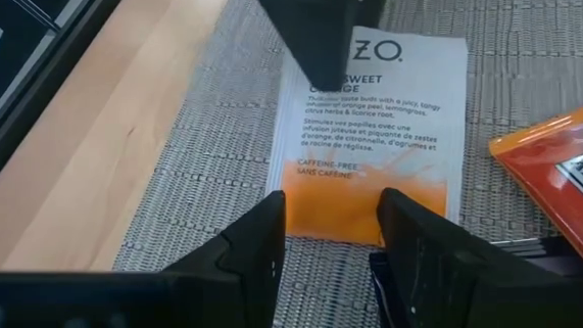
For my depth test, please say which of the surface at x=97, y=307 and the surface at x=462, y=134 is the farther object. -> surface at x=462, y=134
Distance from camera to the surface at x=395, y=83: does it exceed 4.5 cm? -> yes
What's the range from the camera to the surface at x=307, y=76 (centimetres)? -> 10.8
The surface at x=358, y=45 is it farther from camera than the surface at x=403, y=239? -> yes
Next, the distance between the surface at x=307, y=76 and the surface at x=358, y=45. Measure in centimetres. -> 2.2
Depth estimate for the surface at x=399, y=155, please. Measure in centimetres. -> 9.9
